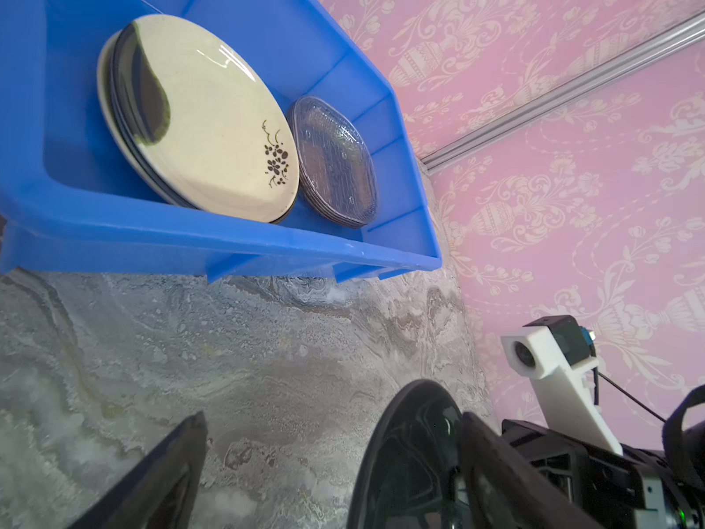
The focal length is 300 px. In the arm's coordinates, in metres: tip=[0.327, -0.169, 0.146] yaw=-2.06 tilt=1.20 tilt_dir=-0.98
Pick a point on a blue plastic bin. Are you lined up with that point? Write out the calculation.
Blue plastic bin: at (86, 217)
Going straight down, the gripper lands at: (153, 431)
Offset right in the image ≈ -0.074 m
Offset up in the image ≈ 0.052 m
Image right, in the arm's axes = (cos(yaw), sin(yaw)) = (cos(-2.06), sin(-2.06)) = (-0.470, -0.883)
Image up, in the arm's axes = (-sin(yaw), cos(yaw)) = (0.883, -0.470)
Move = offset right * image right + offset up * image up = -0.074 * (-0.470, -0.883) + 0.052 * (0.883, -0.470) = (0.081, 0.041) m
New position = tip + move = (0.327, -0.169) + (0.081, 0.041) = (0.408, -0.128) m
Length of the move = sqrt(0.081^2 + 0.041^2) = 0.091 m
Lined up (within 0.02 m)? 0.091 >= 0.02, so no
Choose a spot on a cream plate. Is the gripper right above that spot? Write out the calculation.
Cream plate: at (192, 111)
Going straight down, the gripper lands at: (153, 431)
Offset right in the image ≈ -0.036 m, after correcting for the viewing angle (in raw pixels, the point is right of the landing spot)
Offset up in the image ≈ 0.203 m
Image right, in the arm's axes = (cos(yaw), sin(yaw)) = (cos(-2.06), sin(-2.06)) = (-0.470, -0.883)
Image up, in the arm's axes = (-sin(yaw), cos(yaw)) = (0.883, -0.470)
Move = offset right * image right + offset up * image up = -0.036 * (-0.470, -0.883) + 0.203 * (0.883, -0.470) = (0.196, -0.064) m
New position = tip + move = (0.327, -0.169) + (0.196, -0.064) = (0.523, -0.233) m
Length of the move = sqrt(0.196^2 + (-0.064)^2) = 0.206 m
Lined up (within 0.02 m)? 0.206 >= 0.02, so no
